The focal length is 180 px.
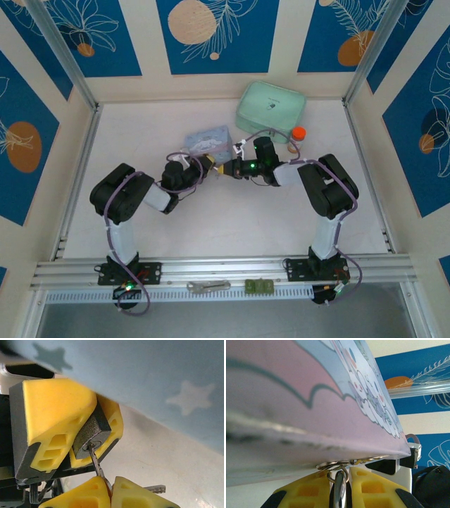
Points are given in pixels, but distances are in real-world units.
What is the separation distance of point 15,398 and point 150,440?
0.430 ft

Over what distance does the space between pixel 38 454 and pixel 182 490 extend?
0.115 metres

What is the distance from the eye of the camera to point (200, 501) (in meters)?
0.132

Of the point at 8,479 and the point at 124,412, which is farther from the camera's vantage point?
the point at 124,412

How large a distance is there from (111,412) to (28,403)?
0.042 meters

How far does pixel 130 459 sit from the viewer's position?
21.6cm

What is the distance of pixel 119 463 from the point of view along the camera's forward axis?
0.786 feet

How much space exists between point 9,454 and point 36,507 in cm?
35.6

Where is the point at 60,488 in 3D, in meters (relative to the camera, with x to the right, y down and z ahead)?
(-0.143, 0.179, 0.503)

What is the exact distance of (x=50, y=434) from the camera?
0.086 m

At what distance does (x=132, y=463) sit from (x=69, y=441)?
0.428 ft

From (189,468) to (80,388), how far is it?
4.23 inches

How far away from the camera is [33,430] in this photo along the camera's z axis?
0.273 feet

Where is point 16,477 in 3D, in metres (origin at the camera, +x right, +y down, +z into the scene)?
(-0.055, 0.031, 0.103)

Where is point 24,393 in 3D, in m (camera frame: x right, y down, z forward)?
(-0.044, -0.015, 0.090)

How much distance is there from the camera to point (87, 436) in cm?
9.3

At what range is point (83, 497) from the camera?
72 millimetres

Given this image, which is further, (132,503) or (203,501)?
(203,501)

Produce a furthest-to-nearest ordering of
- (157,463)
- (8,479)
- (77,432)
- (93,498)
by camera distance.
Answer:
(157,463) → (8,479) → (77,432) → (93,498)

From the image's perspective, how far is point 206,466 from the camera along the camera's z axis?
0.430 ft

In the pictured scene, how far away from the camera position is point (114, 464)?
0.251 metres

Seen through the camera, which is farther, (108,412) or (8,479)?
(8,479)

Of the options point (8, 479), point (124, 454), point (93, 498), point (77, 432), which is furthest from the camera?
point (124, 454)
